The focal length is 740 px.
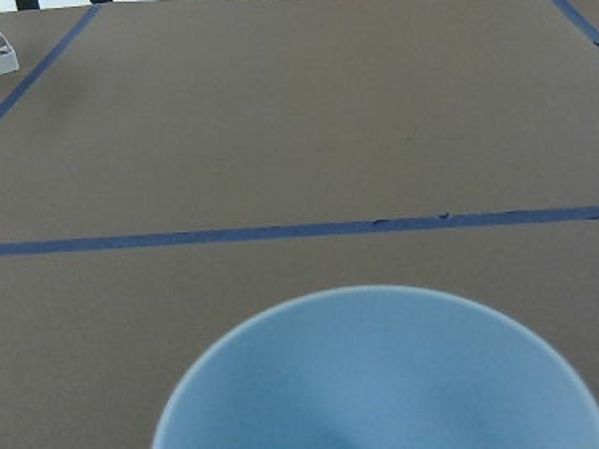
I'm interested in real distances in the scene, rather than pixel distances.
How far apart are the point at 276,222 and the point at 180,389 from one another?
20.6 centimetres

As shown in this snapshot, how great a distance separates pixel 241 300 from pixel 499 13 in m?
0.374

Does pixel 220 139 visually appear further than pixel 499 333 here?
Yes

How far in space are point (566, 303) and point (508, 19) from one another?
332 millimetres

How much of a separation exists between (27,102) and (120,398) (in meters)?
0.300

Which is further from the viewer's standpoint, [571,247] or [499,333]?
[571,247]

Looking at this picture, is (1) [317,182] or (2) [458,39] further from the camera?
(2) [458,39]

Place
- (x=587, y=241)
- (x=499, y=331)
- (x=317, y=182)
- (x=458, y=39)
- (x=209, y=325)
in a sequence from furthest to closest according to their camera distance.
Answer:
(x=458, y=39) → (x=317, y=182) → (x=587, y=241) → (x=209, y=325) → (x=499, y=331)

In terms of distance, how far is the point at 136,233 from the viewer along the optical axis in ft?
1.150

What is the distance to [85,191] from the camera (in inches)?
15.25

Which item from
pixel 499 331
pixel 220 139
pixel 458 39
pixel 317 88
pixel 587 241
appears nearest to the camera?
pixel 499 331

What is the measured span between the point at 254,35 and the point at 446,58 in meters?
0.161

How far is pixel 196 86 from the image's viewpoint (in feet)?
1.626

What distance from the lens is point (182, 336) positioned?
287mm

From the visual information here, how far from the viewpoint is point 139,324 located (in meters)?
0.295

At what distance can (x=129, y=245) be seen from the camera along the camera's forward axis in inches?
13.47

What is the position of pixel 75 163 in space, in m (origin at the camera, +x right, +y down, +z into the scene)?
(-0.125, -0.035, 0.416)

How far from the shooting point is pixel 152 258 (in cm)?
33.2

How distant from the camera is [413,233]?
32.9cm

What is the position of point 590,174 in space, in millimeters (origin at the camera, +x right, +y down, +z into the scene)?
(141, -24, 355)

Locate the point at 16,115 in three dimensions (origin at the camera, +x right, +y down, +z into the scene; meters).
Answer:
(-0.183, -0.071, 0.481)

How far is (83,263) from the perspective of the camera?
1.094 ft

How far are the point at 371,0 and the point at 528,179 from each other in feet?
1.053
